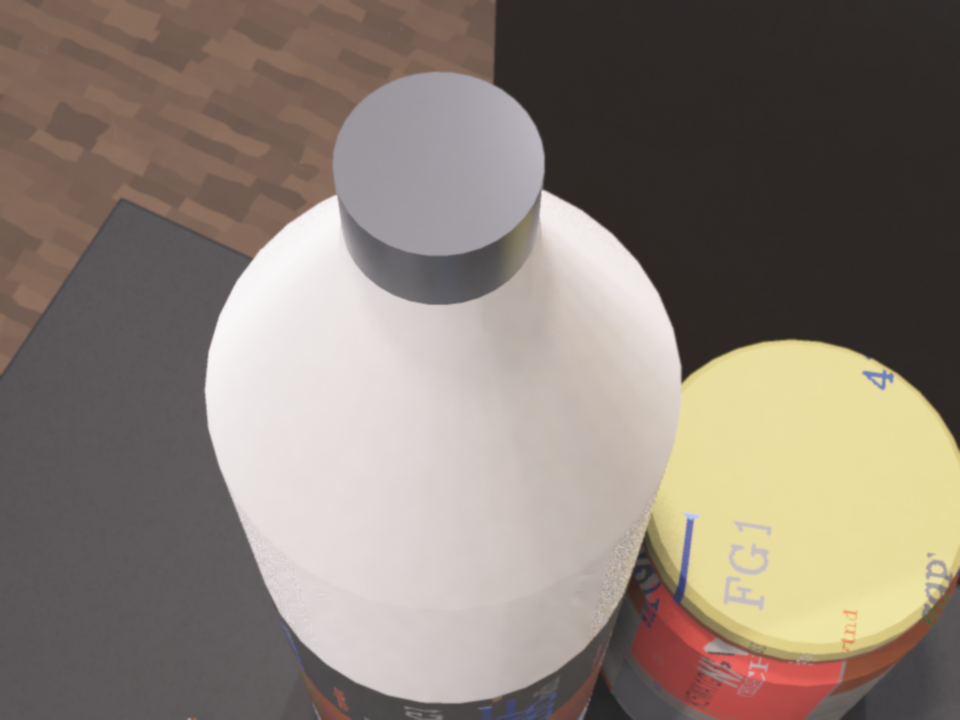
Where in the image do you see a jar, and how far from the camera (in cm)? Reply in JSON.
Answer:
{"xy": [788, 540], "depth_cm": 39.9}

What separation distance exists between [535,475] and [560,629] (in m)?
0.06

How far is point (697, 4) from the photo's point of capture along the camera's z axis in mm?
898

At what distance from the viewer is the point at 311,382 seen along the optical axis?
27.0cm

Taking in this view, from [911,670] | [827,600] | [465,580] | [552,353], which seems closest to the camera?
[552,353]

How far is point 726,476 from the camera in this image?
1.330 feet

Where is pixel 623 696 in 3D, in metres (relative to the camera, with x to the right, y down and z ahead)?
(0.043, 0.101, 0.500)

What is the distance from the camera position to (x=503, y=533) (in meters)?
0.28

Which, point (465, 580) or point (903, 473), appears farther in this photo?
point (903, 473)

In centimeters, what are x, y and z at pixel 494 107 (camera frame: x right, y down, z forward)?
(0.2, -3.6, 23.9)

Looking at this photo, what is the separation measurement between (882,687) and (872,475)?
13.9cm

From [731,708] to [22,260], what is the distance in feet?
4.10

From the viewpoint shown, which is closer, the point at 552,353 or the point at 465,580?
the point at 552,353

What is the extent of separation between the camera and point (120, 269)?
1.886 ft

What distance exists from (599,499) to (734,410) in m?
0.13

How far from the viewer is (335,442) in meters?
0.27

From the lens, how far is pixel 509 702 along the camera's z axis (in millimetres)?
371

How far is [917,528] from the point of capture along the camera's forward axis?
0.40 metres
